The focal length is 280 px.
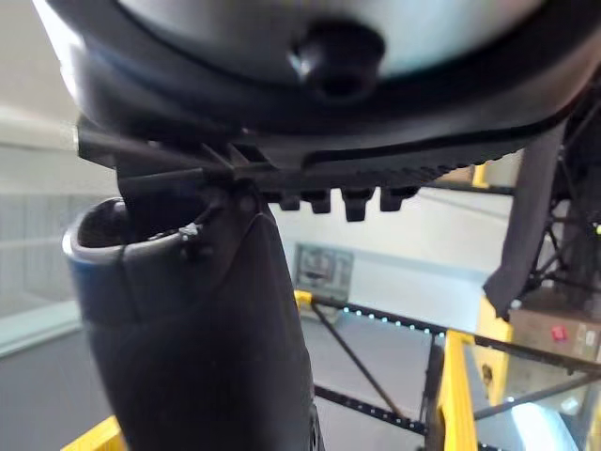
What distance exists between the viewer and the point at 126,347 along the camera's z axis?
2.39 inches

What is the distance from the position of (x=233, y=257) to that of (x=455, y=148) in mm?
56

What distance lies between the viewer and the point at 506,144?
6.5cm

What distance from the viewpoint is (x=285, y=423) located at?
2.82 inches

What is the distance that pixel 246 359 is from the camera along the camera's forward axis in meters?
0.067

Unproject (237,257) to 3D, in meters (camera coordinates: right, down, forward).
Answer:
(-0.016, 0.006, 0.065)

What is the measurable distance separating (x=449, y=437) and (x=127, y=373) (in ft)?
2.382

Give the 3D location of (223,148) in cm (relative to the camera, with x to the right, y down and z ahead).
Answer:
(-1.8, -1.8, 6.2)

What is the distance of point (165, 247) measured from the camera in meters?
0.058

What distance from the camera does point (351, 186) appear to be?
80mm

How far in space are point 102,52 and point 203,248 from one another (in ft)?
0.125

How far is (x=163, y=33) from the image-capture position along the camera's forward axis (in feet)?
0.154

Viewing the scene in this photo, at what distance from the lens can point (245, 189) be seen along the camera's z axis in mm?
69

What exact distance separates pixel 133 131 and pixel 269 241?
37 millimetres

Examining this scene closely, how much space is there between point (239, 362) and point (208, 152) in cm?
4.8

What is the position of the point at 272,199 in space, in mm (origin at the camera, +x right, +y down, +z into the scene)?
(-10, -9, 86)

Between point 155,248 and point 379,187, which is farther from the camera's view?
point 379,187

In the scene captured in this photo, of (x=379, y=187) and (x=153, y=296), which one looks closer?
(x=153, y=296)

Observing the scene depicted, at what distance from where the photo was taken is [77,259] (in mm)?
62

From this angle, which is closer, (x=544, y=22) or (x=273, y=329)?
(x=544, y=22)
